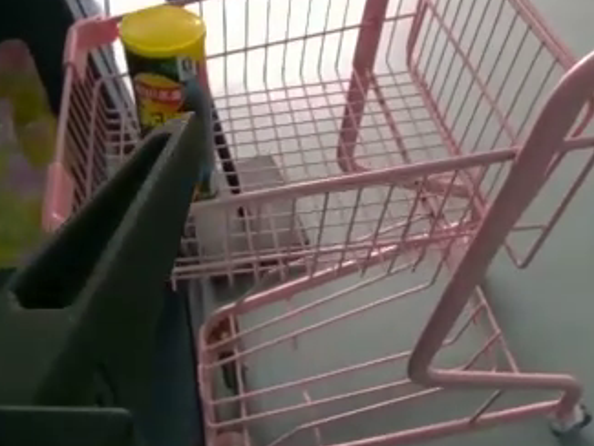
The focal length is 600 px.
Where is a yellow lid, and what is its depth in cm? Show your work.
Pixel: (163, 30)
Opposite edges: (119, 28), (203, 35)
Span in pixels = sqrt((203 - 119)^2 + (35 - 28)^2) = 84 px
Real span: about 6.7 cm
Distance from the camera = focal length * real span / span in pixels = 600 * 6.7 / 84 = 47.9 cm
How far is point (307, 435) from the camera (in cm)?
101.4
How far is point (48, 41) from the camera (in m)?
0.750
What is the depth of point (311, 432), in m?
1.015
